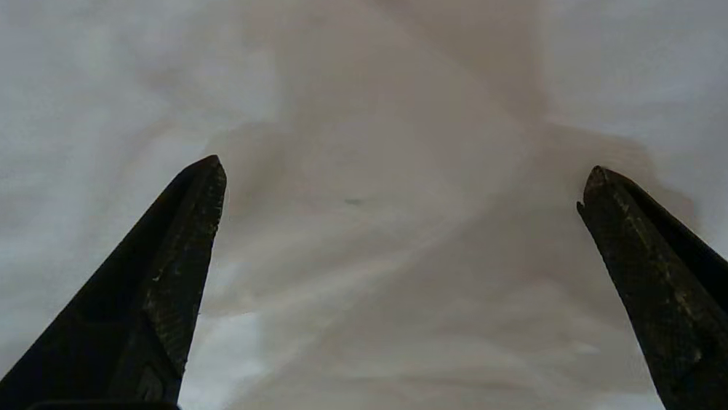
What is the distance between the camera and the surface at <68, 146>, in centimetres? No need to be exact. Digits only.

15

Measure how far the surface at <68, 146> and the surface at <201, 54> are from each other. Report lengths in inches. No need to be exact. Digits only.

2

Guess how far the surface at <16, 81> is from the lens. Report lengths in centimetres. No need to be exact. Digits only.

15

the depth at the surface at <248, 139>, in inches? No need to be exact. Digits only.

6

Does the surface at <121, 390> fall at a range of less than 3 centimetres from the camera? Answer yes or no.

no

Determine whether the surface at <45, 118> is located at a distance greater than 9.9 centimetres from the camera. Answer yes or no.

yes

